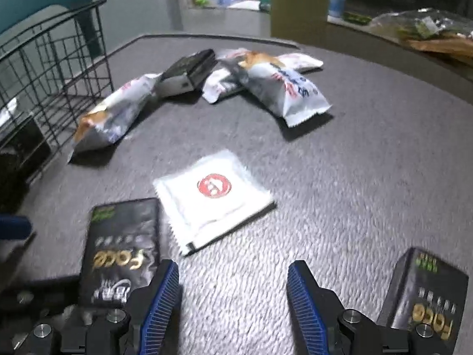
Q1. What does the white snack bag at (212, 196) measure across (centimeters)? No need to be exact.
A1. The white snack bag at (212, 196): about 7 cm.

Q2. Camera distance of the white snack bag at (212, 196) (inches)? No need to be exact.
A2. That's 7 in.

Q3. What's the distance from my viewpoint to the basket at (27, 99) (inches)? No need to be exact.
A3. Approximately 23 in.

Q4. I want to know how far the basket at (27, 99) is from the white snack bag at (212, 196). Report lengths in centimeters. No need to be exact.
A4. Approximately 79 cm.

